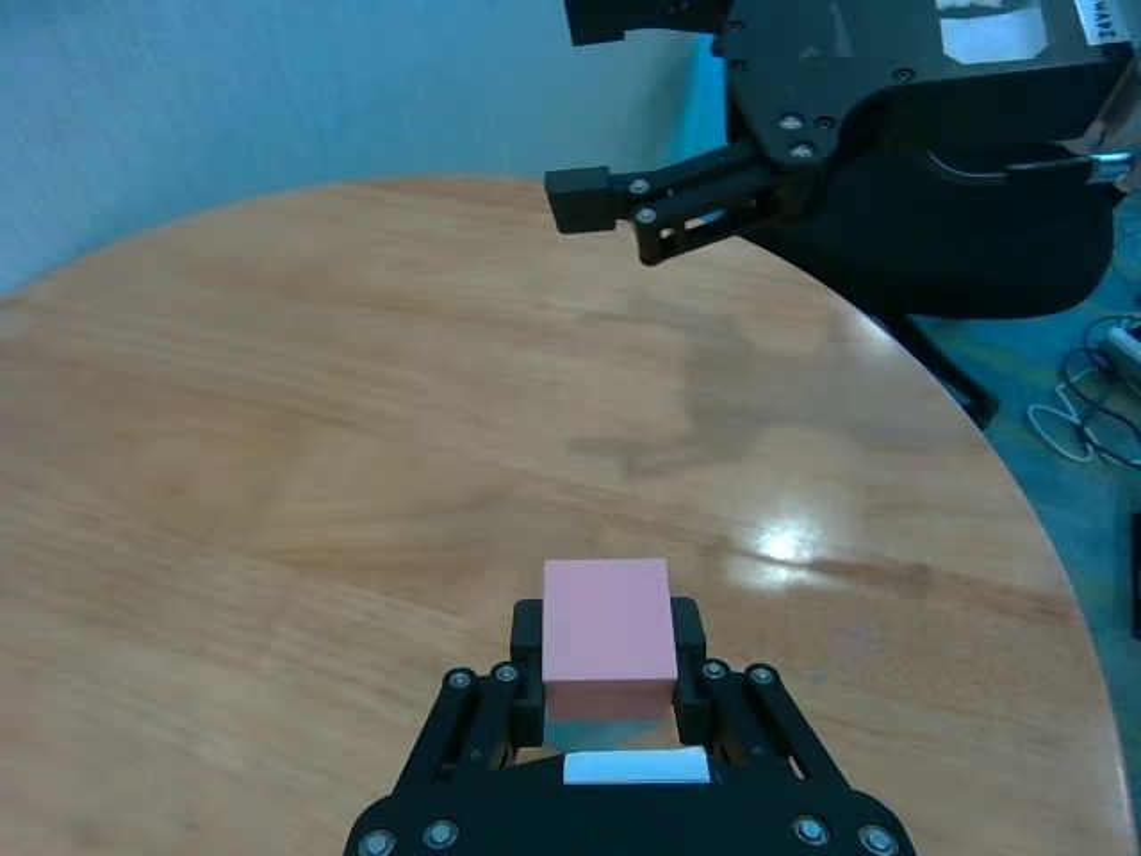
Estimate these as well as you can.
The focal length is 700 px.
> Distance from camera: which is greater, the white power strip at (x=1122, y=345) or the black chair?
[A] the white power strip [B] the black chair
A
